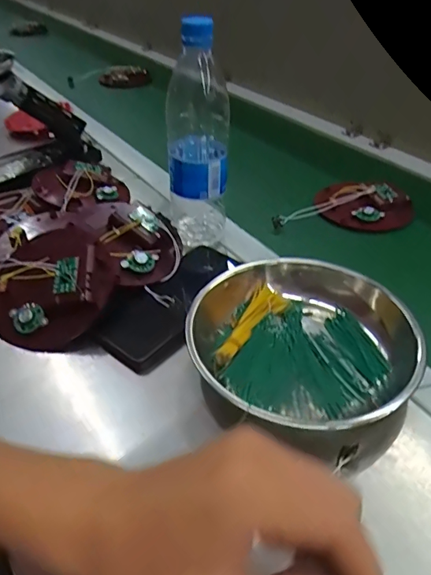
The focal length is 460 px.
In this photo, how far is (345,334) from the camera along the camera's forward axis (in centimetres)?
42.1

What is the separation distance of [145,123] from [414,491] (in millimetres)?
1052

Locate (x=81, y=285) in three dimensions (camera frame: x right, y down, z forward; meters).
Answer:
(-0.119, -0.002, 0.409)

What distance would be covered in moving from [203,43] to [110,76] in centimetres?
69.2

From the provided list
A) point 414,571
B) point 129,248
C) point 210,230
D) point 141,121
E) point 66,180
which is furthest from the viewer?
point 141,121

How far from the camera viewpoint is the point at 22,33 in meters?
1.393

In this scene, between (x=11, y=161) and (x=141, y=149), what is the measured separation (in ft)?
1.986

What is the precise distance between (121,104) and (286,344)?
89.4 centimetres

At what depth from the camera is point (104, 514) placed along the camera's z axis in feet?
0.661

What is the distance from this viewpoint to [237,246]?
55.4 centimetres

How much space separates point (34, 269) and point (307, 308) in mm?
261

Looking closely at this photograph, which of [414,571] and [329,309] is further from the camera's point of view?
[329,309]

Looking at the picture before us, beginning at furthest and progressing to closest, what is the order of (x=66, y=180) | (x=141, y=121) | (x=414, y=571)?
(x=141, y=121), (x=66, y=180), (x=414, y=571)

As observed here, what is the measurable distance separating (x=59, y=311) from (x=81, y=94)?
782mm

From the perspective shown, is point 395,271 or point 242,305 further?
point 395,271

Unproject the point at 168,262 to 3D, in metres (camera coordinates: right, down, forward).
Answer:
(-0.049, -0.026, 0.476)

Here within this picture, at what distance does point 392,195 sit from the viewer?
57.9cm

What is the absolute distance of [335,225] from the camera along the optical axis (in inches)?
22.48

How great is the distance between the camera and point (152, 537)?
0.183 m

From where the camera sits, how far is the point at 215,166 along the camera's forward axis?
467 mm

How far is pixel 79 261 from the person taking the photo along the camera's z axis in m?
0.416

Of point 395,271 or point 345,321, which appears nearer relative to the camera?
point 345,321

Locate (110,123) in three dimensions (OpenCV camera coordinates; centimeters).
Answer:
(-26.1, -40.8, 114.7)
